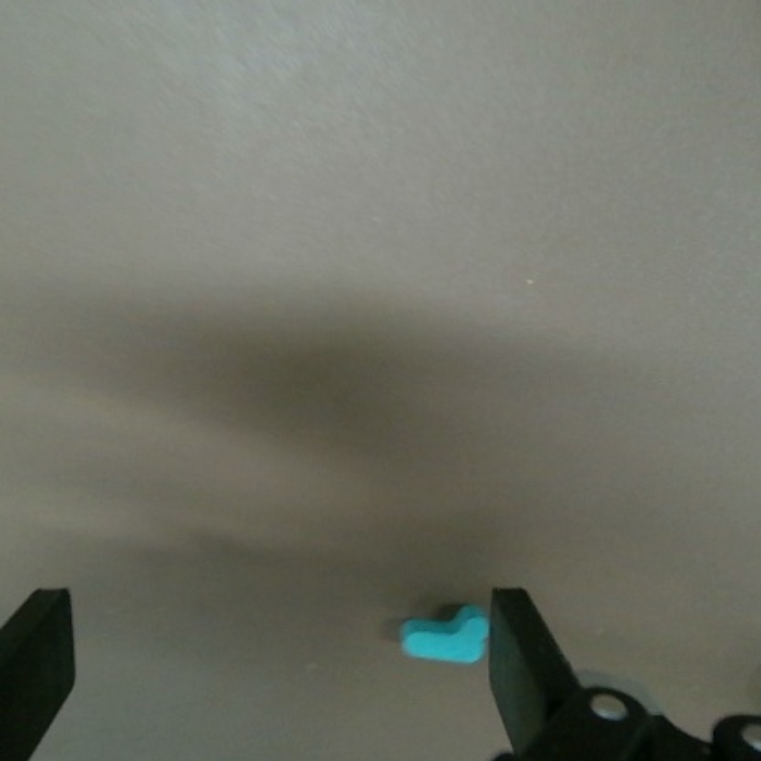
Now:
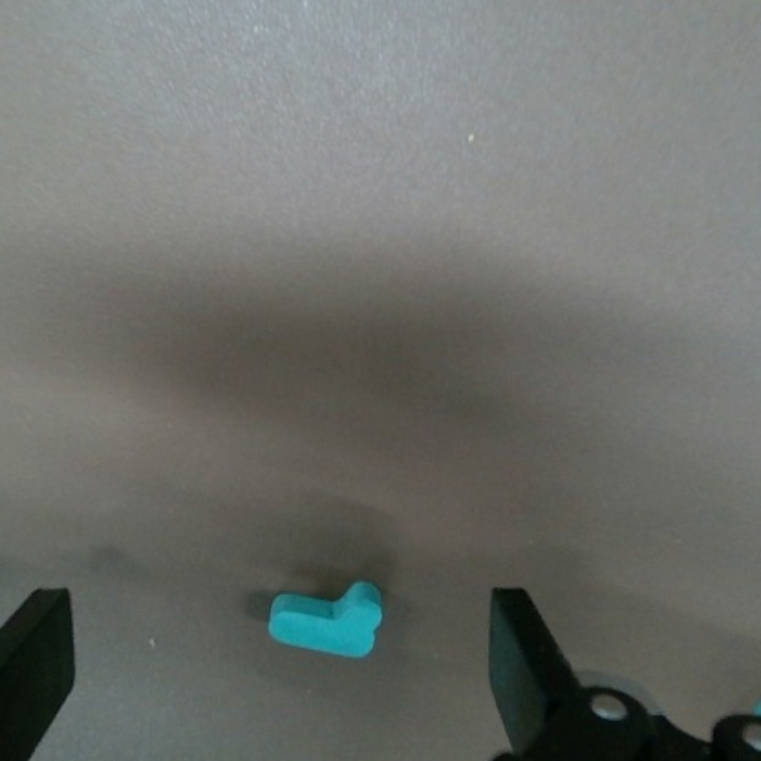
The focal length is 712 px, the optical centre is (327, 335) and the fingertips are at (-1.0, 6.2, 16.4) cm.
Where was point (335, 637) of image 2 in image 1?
[453, 648]
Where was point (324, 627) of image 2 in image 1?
[444, 641]
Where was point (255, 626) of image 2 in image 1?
[389, 646]
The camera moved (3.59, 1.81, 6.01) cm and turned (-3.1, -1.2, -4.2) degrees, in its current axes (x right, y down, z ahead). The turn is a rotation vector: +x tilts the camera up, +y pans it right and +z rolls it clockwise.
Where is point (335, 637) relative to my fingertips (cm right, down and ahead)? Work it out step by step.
Match in image 1: (453, 648)
Lens distortion: small
Without the rotation = (453, 648) rotated by (3.1, 1.2, 4.2) degrees = (444, 613)
Disparity in x = 444 - 335 = 109 px
Pixels from centre = 444 - 327 = 117 px
Depth = (focal length * move right - pixels from centre * move ahead) / disparity = (712 * 3.59 - 117 * 6.01) / 109 = (2556.08 - 703.17) / 109 = 1852.91 / 109 = 17.0 cm
Right of the camera = (x - centre x) * depth / focal length = (335 - 327) * 17.0 / 712 = 0.2 cm
Down from the camera = (y - centre y) * depth / focal length = (637 - 335) * 17.0 / 712 = 7.2 cm
From the fingertips = (right, down, depth) - fingertips = (0.2, 7.2, 17.0) - (-1.0, 6.2, 16.4) = (1.2, 1.0, 0.6) cm
Would the fingertips close on that exact spot? maybe
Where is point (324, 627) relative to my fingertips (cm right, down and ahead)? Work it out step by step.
Match in image 1: (444, 641)
Lens distortion: small
Without the rotation = (444, 641) rotated by (3.1, 1.2, 4.2) degrees = (436, 605)
Disparity in x = 436 - 324 = 112 px
Pixels from centre = 436 - 327 = 109 px
Depth = (focal length * move right - pixels from centre * move ahead) / disparity = (712 * 3.59 - 109 * 6.01) / 112 = (2556.08 - 655.09) / 112 = 1900.99 / 112 = 17.0 cm
Right of the camera = (x - centre x) * depth / focal length = (324 - 327) * 17.0 / 712 = -0.1 cm
Down from the camera = (y - centre y) * depth / focal length = (627 - 335) * 17.0 / 712 = 7.0 cm
From the fingertips = (right, down, depth) - fingertips = (-0.1, 7.0, 17.0) - (-1.0, 6.2, 16.4) = (0.9, 0.8, 0.6) cm
Would the fingertips close on that exact spot? maybe
